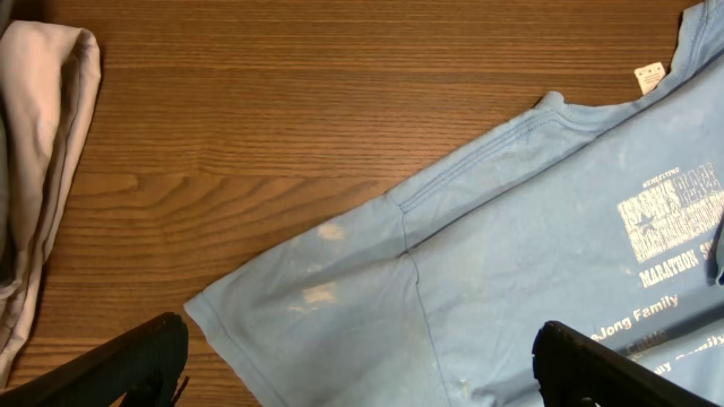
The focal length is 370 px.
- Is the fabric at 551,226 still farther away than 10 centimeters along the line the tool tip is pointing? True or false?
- true
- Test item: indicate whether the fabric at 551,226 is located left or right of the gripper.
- right
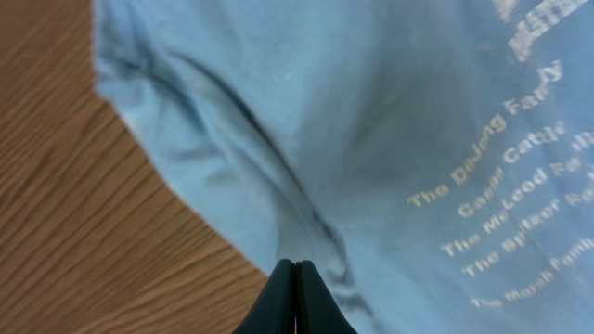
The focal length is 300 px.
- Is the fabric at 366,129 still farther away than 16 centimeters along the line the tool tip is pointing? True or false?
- false
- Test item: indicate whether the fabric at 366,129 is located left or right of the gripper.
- right
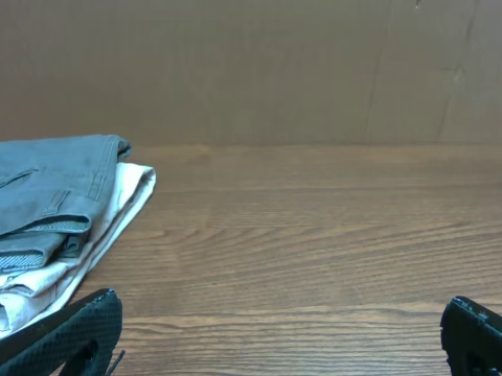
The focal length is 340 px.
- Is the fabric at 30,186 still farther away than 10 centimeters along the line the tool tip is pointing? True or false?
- true
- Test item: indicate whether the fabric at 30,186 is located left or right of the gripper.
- left
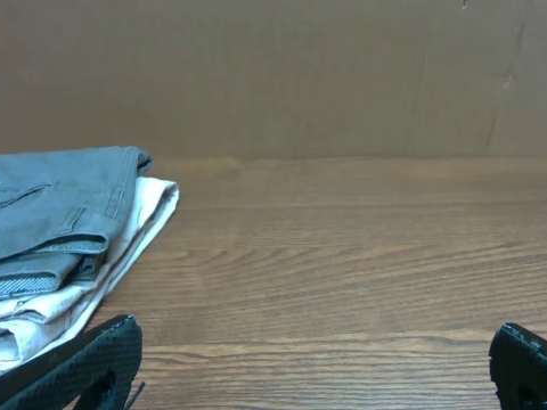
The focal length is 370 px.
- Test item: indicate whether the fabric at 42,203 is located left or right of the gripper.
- left
